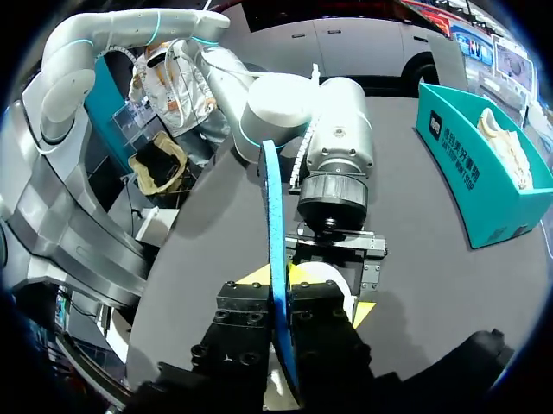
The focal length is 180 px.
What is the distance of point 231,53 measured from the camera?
1.085ft

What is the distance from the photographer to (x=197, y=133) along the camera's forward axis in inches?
43.18

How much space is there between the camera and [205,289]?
26.3cm

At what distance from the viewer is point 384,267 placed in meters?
0.213

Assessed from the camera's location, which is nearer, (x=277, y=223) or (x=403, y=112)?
(x=277, y=223)

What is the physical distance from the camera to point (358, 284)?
0.211 metres

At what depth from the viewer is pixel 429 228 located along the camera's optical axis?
0.221 m

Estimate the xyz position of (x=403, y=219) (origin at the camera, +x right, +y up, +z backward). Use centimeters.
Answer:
(20.0, -3.4, -24.9)

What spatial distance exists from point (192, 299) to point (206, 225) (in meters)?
0.158

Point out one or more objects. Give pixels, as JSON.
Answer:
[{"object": "blue insole", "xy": [272, 250]}]

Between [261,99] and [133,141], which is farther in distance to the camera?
[133,141]

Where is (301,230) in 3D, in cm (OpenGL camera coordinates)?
(2.7, -4.1, -23.1)

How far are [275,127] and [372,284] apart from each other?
0.241 metres

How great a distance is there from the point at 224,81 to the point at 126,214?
938 mm

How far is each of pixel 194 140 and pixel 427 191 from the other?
1.269 meters

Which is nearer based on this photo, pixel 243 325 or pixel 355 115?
pixel 243 325

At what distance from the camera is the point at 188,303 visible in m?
0.250

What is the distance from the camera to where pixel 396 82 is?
1614 mm
